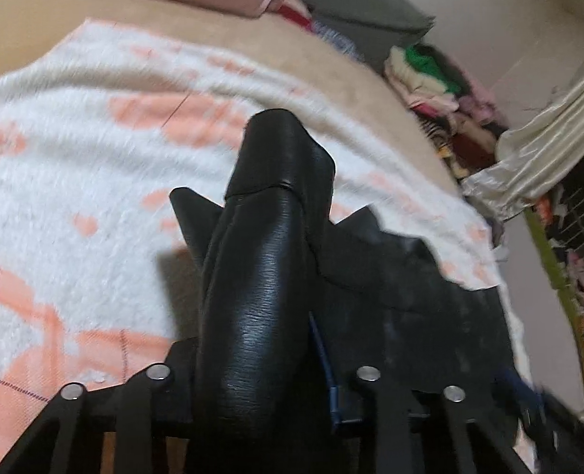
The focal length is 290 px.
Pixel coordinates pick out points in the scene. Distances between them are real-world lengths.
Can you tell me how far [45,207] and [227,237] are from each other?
0.413 ft

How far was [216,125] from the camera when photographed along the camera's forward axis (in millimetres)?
257

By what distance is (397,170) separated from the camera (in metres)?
0.52

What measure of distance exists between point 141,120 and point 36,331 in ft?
0.60

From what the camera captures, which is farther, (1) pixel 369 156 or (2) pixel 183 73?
(1) pixel 369 156

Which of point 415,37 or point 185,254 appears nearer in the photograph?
point 185,254

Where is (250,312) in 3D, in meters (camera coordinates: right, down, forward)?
(-0.012, 0.022, 0.082)

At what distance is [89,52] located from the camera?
196mm

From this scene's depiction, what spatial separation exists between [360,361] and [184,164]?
193 mm

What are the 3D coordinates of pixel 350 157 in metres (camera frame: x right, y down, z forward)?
(0.086, -0.116, 0.410)

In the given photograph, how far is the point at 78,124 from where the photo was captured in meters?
0.17

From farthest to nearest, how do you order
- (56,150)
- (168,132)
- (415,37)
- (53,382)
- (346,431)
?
(415,37)
(168,132)
(56,150)
(53,382)
(346,431)

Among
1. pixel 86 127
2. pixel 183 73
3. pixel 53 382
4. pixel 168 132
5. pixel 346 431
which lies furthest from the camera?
pixel 183 73

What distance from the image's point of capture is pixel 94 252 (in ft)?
0.44

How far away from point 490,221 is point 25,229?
1953 mm

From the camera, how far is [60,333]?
101 millimetres

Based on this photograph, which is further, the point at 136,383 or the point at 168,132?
the point at 168,132

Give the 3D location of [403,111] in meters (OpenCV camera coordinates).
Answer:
(0.529, -0.584, 1.211)

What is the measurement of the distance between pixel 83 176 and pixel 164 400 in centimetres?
15.7

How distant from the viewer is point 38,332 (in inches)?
3.69

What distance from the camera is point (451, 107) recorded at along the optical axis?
1.41m

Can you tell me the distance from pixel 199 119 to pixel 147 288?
17.2 cm

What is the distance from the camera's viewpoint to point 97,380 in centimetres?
10.2
